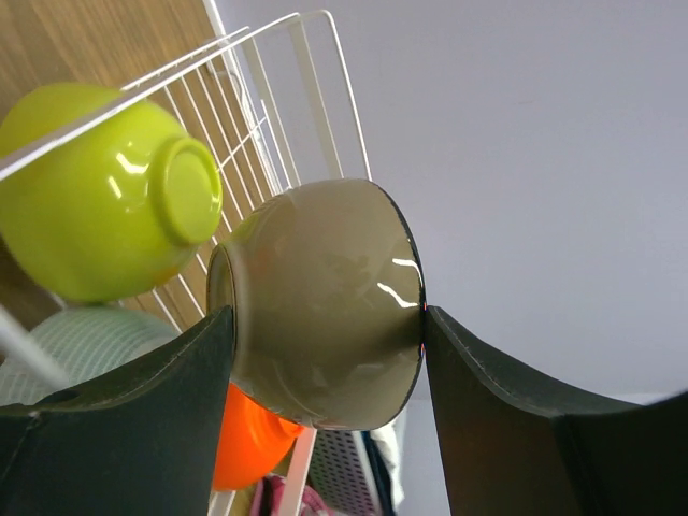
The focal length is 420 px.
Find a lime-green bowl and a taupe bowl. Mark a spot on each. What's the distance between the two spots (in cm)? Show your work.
Lime-green bowl: at (109, 214), depth ≈ 17.5 cm
Taupe bowl: at (318, 274), depth ≈ 14.0 cm
Difference across the image ≈ 9.3 cm
Depth difference = 17.5 - 14.0 = 3.5 cm
Straight-line distance = sqrt(difference across the image^2 + depth difference^2) = sqrt(9.3^2 + 3.5^2) = 9.9 cm
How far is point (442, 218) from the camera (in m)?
0.59
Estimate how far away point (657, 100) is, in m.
0.46
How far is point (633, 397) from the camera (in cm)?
72.1
